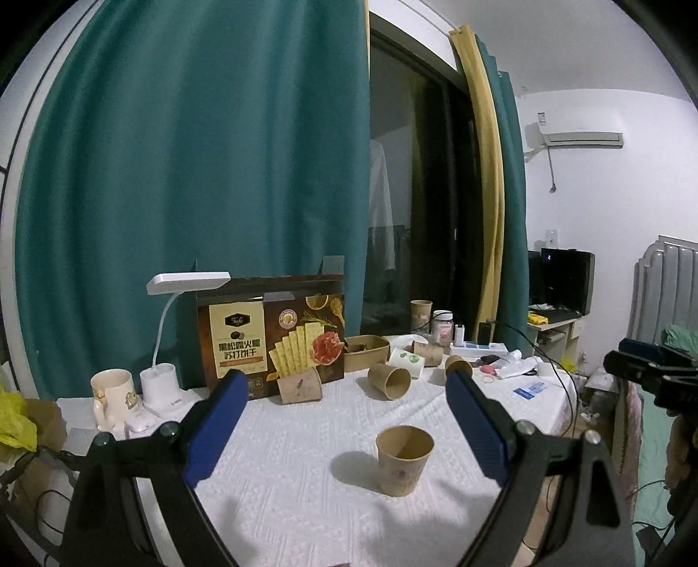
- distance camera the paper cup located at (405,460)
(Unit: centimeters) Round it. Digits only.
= 26
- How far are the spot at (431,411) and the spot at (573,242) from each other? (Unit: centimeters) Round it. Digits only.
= 201
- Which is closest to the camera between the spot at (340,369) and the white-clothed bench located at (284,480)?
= white-clothed bench located at (284,480)
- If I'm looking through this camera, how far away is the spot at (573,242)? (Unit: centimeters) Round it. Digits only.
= 150
